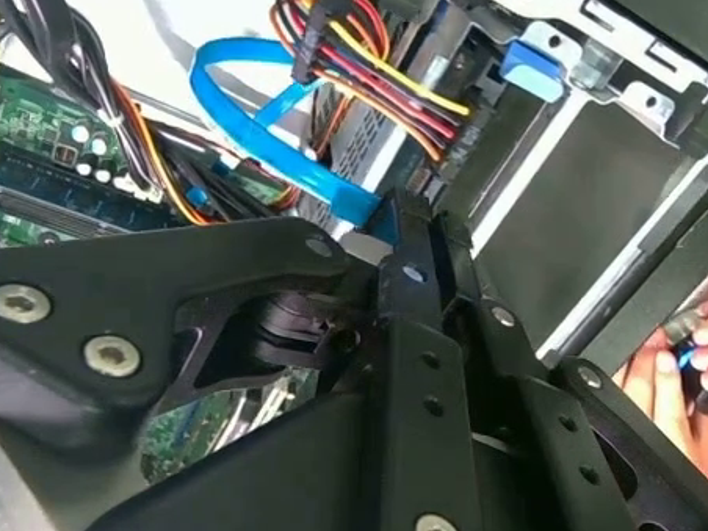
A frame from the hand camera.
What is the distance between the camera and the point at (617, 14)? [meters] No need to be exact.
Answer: 0.15
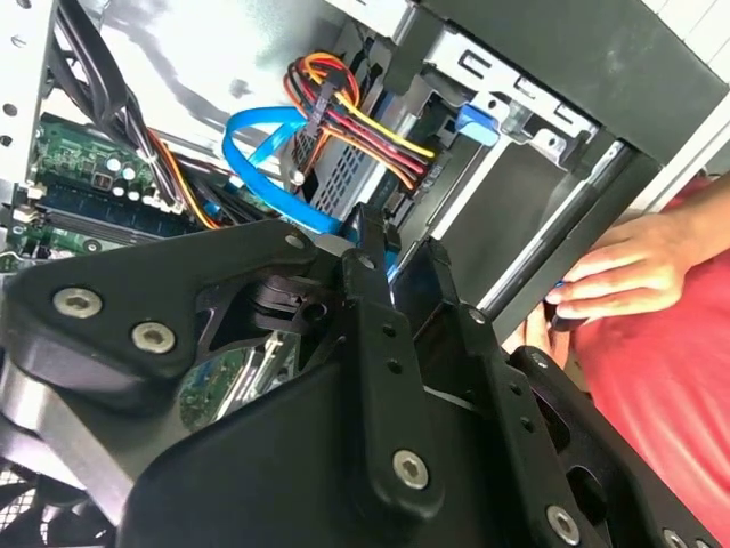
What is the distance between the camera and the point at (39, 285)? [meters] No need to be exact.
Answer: 0.07
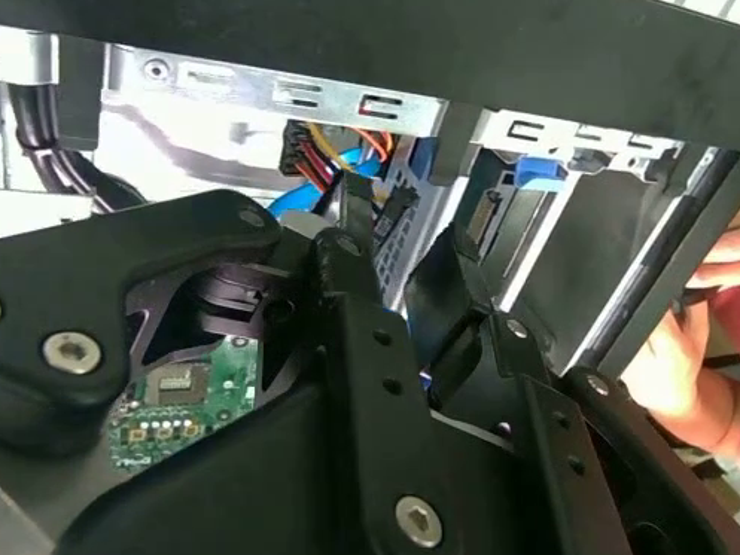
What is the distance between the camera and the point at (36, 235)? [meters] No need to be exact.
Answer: 0.08
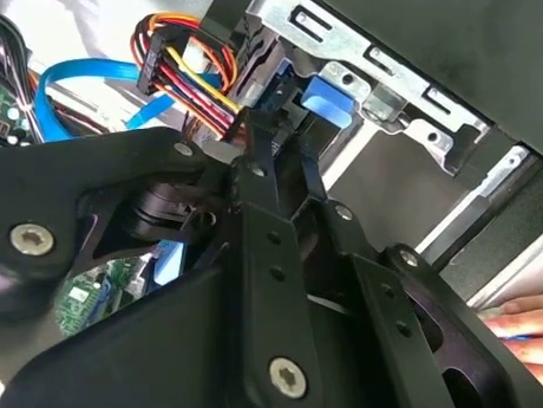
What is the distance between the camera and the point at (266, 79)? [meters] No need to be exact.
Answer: 0.16
